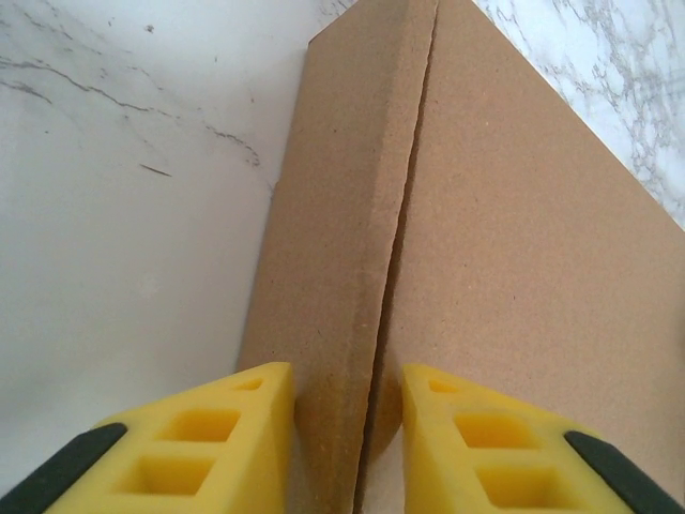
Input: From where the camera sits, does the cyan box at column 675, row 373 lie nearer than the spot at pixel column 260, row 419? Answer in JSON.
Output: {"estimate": null}
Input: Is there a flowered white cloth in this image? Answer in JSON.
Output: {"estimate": false}
Input: Point to the paper box, then give the depth in centimeters. Answer in JSON.
Output: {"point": [343, 246], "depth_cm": 9.4}
Input: the depth at the spot at pixel column 255, row 380 in centimeters? Answer in JSON.
Output: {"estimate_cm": 8.1}
